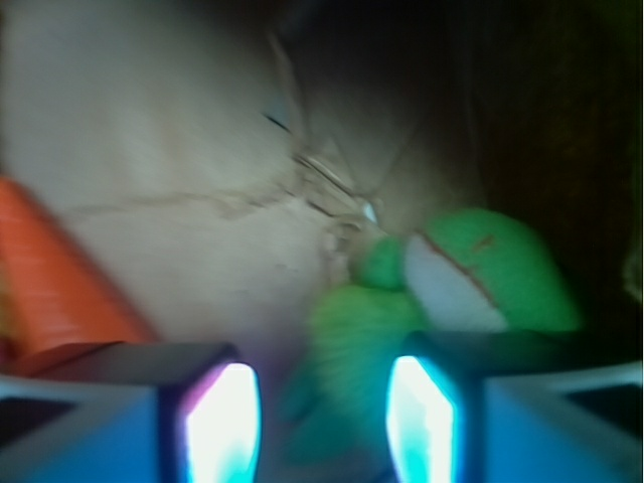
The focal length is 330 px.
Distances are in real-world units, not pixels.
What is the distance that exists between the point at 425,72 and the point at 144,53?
0.289 ft

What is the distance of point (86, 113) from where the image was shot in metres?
0.095

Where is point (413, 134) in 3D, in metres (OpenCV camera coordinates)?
(0.034, -0.036, 0.106)

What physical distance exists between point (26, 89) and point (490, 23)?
0.148m

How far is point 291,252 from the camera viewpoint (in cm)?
10.4

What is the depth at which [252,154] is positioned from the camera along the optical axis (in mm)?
102

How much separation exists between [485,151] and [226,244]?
0.090 m

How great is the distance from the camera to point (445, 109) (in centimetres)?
10.6

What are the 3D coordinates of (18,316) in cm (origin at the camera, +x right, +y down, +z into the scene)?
(-8.4, 2.1, 9.0)

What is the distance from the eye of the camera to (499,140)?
0.107 m

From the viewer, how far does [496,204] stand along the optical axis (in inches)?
4.30

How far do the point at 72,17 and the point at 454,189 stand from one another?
0.132 metres

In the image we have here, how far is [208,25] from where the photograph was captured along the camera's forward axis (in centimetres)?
9.8

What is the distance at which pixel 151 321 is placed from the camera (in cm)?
9.9

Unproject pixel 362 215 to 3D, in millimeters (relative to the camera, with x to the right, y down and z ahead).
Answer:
(18, -10, 105)

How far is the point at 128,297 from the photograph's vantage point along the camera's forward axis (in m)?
0.098

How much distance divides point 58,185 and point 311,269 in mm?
80

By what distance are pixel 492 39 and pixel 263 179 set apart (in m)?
0.088
